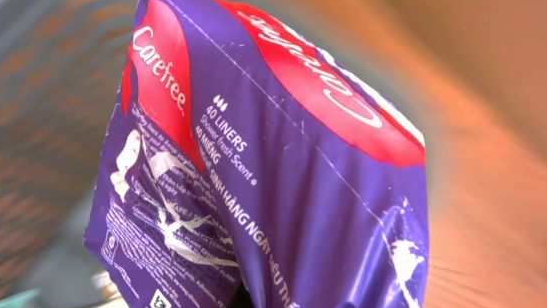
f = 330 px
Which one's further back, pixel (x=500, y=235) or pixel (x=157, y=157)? pixel (x=500, y=235)
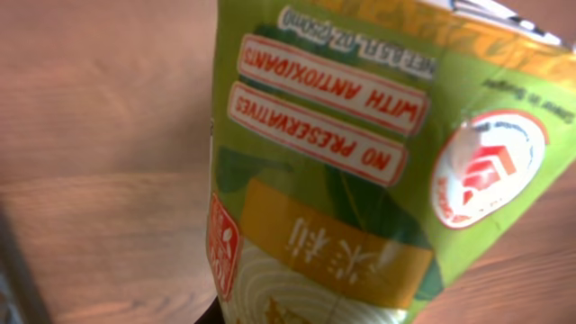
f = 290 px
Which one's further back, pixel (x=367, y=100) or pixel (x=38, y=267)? pixel (x=38, y=267)
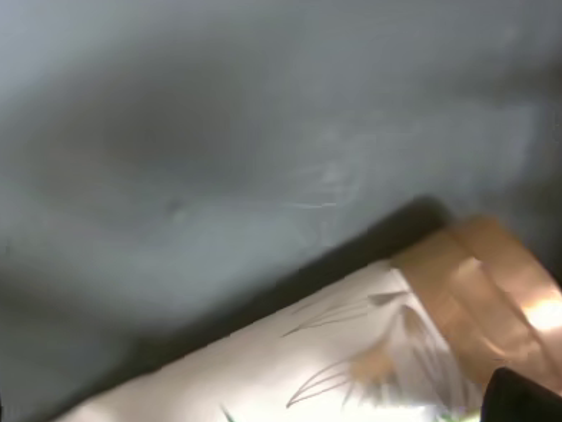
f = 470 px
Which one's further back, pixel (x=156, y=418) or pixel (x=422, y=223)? pixel (x=422, y=223)
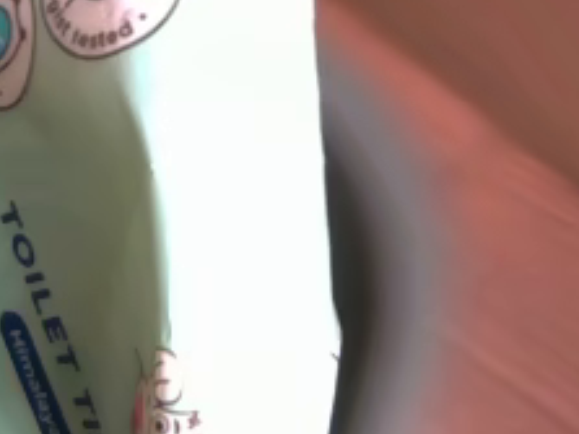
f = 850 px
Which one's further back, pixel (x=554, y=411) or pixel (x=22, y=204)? pixel (x=554, y=411)
